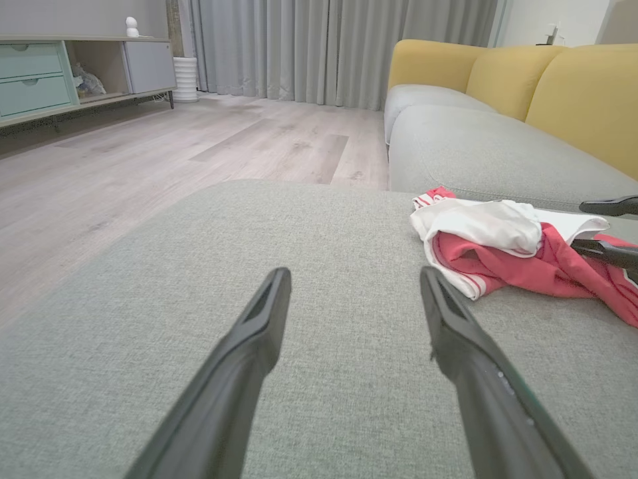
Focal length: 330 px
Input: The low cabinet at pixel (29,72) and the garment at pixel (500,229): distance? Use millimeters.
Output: Roughly 2152 mm.
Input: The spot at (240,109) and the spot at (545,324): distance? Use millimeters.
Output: Roughly 3080 mm.
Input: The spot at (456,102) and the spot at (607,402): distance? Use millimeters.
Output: Roughly 1749 mm.
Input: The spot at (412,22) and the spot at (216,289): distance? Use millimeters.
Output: Roughly 3636 mm.
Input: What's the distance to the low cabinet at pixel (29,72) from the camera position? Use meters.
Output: Roughly 1.60 m.
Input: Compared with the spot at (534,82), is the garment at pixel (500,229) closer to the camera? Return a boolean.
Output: True
